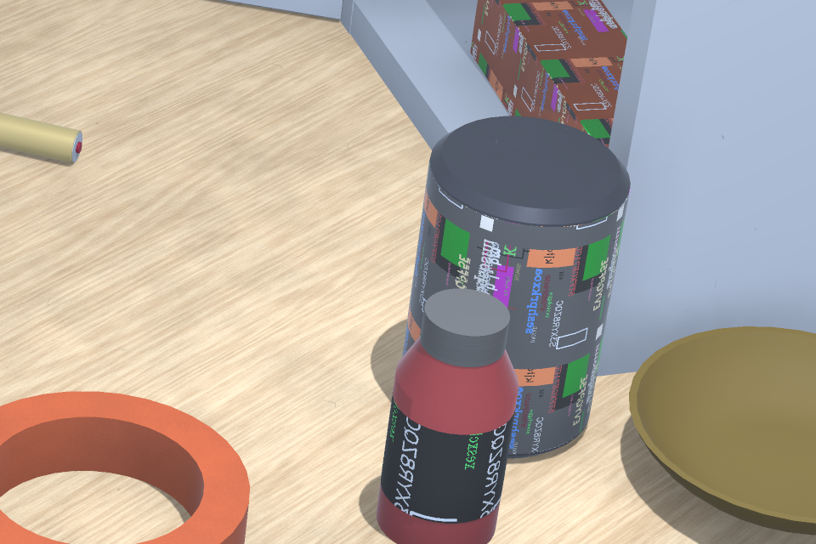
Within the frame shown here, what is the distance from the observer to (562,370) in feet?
3.847

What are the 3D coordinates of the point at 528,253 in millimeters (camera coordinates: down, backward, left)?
(-7, -1139, -43)

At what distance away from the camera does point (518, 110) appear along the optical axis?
1367 mm

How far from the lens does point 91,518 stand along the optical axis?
113.2 centimetres

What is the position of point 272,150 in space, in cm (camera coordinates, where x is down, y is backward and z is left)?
(-5.2, -136.4, 5.8)

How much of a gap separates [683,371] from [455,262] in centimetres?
12.3

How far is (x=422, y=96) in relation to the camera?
1.385 m

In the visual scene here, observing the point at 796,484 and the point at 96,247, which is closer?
the point at 796,484

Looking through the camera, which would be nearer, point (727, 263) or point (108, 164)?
point (727, 263)

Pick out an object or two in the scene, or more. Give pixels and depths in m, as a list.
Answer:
- can [529, 253]: 1.139 m

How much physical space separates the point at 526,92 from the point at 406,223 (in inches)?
3.21

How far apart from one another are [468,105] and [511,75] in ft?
0.079

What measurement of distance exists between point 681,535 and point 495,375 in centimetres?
10.8

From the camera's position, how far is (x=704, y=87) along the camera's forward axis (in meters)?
1.186

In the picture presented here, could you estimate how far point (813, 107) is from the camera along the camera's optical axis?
1.211 metres

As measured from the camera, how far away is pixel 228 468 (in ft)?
3.694

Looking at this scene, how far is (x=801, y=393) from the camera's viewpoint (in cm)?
123.7

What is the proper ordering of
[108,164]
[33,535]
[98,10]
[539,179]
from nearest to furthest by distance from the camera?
[33,535] < [539,179] < [108,164] < [98,10]
